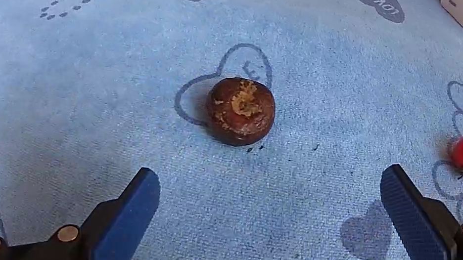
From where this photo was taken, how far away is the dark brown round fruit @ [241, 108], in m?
About 0.167 meters
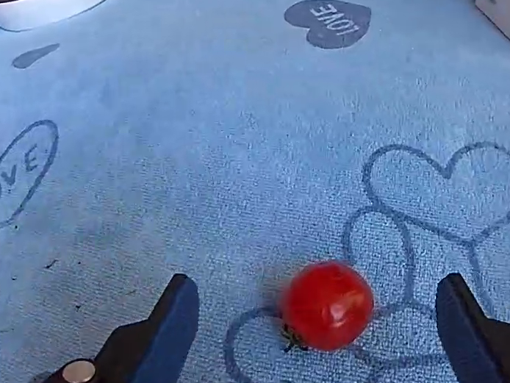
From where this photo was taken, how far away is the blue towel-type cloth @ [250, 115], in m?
About 0.227 meters
